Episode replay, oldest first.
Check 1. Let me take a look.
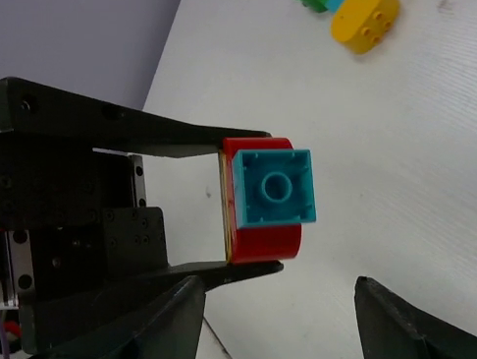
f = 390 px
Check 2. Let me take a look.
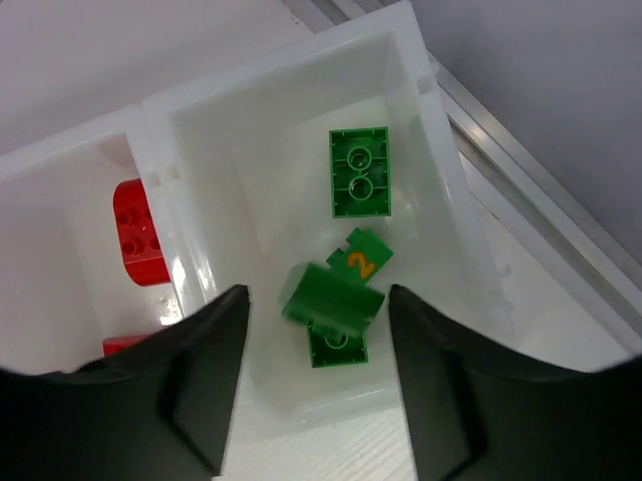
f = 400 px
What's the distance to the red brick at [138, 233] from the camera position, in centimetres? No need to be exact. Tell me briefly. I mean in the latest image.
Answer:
Roughly 21 centimeters from the viewpoint.
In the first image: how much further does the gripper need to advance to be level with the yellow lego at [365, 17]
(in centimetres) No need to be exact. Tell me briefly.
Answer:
Looks like 29 centimeters.
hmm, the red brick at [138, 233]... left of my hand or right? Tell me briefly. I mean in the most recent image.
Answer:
The red brick at [138, 233]? left.
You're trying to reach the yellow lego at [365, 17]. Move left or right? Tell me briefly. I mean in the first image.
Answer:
Right, that's it.
